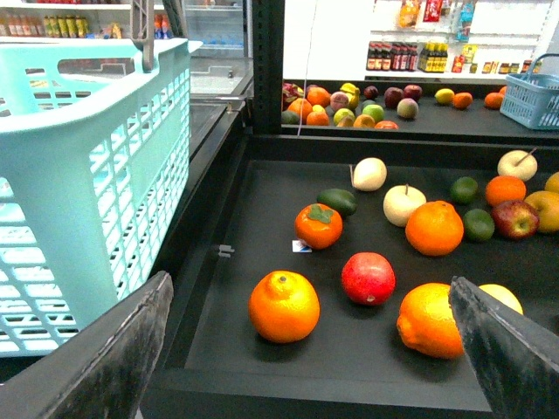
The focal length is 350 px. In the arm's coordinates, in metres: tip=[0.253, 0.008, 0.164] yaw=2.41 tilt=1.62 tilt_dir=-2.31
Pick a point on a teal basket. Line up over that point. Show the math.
Teal basket: at (63, 218)
Going straight down, the gripper lands: below the image
Gap right in the image ≈ -0.128 m
Gap up in the image ≈ 0.090 m
Image right, in the arm's axes = (cos(yaw), sin(yaw)) = (cos(2.41), sin(2.41)) = (-0.744, 0.668)
Image up, in the arm's axes = (-sin(yaw), cos(yaw)) = (-0.668, -0.744)
Move = gap right · image right + gap up · image up = -0.128 · (-0.744, 0.668) + 0.090 · (-0.668, -0.744) = (0.035, -0.152) m
New position = tip + move = (0.253, 0.008) + (0.035, -0.152) = (0.288, -0.144) m
Length of the move = √(0.035² + (-0.152)²) = 0.156 m
Already lined up (within 0.02 m)? 0.156 ≥ 0.02, so no
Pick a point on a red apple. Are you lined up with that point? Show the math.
Red apple: at (368, 274)
Going straight down, the gripper lands: below the image
Gap right in the image ≈ 0.133 m
Gap up in the image ≈ 0.338 m
Image right, in the arm's axes = (cos(yaw), sin(yaw)) = (cos(2.41), sin(2.41)) = (-0.744, 0.668)
Image up, in the arm's axes = (-sin(yaw), cos(yaw)) = (-0.668, -0.744)
Move = gap right · image right + gap up · image up = 0.133 · (-0.744, 0.668) + 0.338 · (-0.668, -0.744) = (-0.325, -0.163) m
New position = tip + move = (0.253, 0.008) + (-0.325, -0.163) = (-0.072, -0.155) m
Length of the move = √((-0.325)² + (-0.163)²) = 0.364 m
Lined up (within 0.02 m)? 0.364 ≥ 0.02, so no
